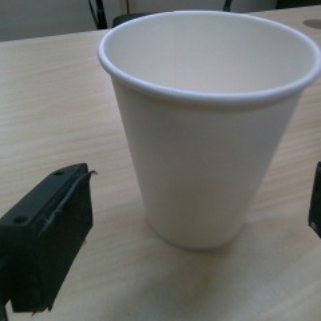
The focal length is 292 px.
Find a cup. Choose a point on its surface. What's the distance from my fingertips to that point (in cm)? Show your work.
Where the fingertips would meet: pixel (197, 180), depth ~ 11.4 cm
Cup: pixel (210, 134), depth ~ 8.6 cm
Forward = object depth - fingertip depth = 8.6 - 11.4 = -2.8 cm
Right of the fingertips ~ 0.2 cm
Down from the fingertips ~ -1.5 cm
Total distance = sqrt(forward**2 + right**2 + down**2) = sqrt((-2.8)**2 + 0.2**2 + (-1.5)**2) = 3.2 cm
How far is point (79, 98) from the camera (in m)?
0.249
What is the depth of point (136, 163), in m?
0.118
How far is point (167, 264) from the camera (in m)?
0.136
